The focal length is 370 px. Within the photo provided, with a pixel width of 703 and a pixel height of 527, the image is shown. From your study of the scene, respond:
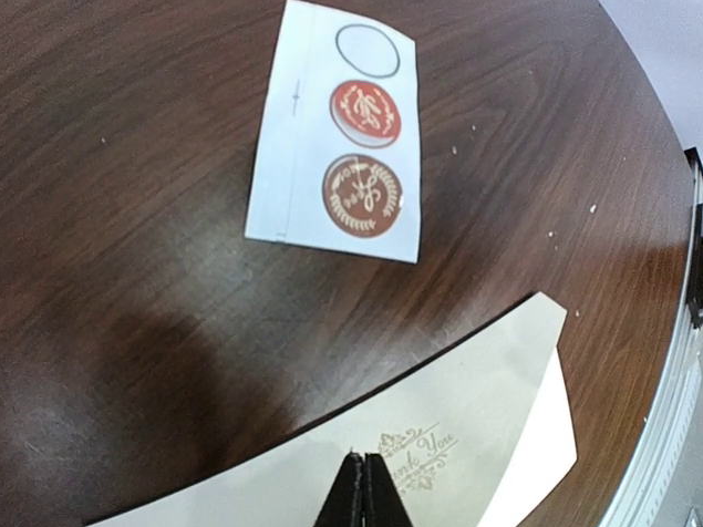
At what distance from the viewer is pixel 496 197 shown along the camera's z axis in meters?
0.171

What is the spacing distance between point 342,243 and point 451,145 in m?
0.075

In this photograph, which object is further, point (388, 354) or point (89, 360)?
point (388, 354)

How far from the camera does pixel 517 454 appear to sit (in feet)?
0.507

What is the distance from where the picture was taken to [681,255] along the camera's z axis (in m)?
0.300

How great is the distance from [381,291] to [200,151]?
82 mm

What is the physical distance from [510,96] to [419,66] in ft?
0.219

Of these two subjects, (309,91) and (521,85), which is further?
(521,85)

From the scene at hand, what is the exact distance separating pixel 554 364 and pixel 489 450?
0.195 feet

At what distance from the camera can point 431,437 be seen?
13.6cm

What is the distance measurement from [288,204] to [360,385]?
0.068 m

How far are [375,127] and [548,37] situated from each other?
213 mm

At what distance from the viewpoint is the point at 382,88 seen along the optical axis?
15.1 centimetres

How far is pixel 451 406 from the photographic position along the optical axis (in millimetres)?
142

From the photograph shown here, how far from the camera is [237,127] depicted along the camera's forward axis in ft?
0.402

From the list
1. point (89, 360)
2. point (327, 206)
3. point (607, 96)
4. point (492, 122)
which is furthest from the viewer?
point (607, 96)

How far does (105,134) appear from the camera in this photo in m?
0.103

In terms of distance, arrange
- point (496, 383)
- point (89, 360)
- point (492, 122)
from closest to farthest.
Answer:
point (89, 360), point (496, 383), point (492, 122)

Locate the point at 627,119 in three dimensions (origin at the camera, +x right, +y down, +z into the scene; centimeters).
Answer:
(26.8, -14.4, 27.7)

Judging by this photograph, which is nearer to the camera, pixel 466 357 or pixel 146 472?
pixel 146 472

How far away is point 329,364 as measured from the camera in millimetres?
124

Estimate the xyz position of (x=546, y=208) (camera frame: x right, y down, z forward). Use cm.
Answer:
(10.8, -3.1, 18.7)

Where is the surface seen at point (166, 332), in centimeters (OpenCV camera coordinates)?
(-5.7, 2.1, 10.4)
